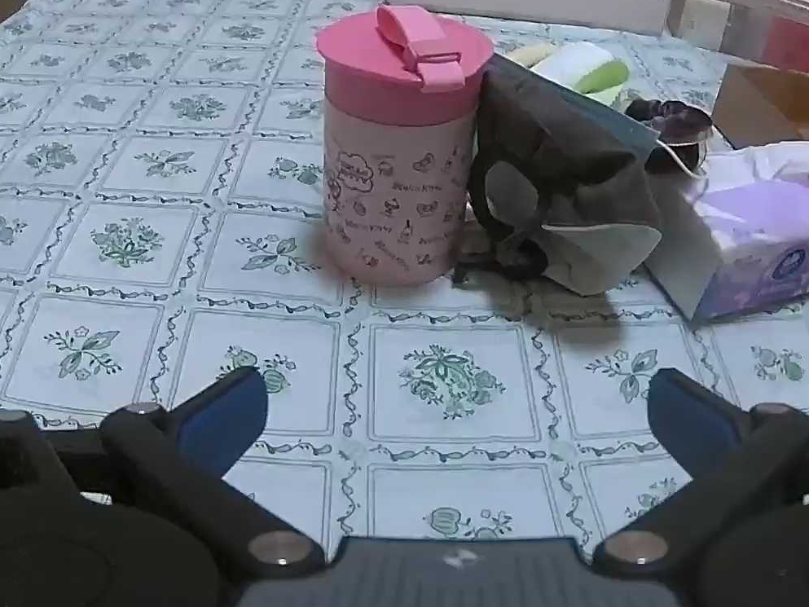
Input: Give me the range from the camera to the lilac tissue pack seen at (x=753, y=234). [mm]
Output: Around 316 millimetres.
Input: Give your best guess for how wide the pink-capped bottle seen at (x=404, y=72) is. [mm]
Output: Something like 78 millimetres.
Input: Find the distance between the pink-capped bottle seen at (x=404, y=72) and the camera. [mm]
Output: Somewhere near 272 millimetres.
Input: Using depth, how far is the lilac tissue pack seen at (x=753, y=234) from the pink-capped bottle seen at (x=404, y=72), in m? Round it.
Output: Close to 0.21 metres.
